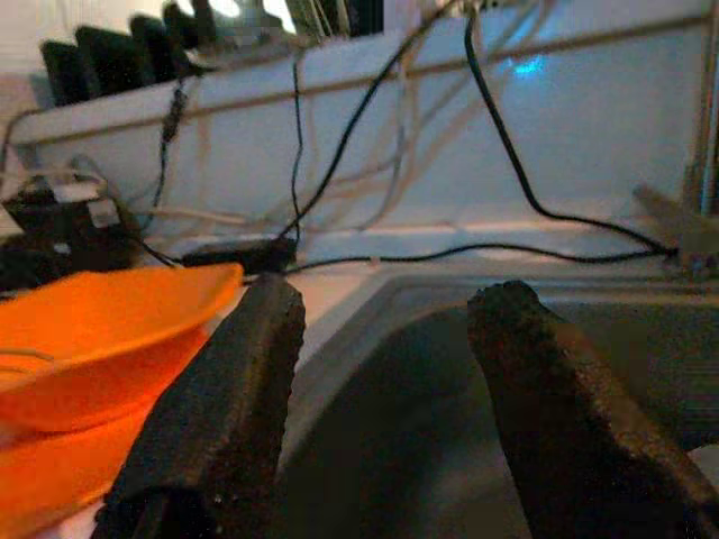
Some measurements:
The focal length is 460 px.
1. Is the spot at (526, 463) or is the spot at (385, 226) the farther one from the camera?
spot at (385, 226)
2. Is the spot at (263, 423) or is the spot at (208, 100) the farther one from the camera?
spot at (208, 100)
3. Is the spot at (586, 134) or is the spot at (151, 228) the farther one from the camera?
spot at (151, 228)
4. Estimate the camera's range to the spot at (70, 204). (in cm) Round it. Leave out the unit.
59
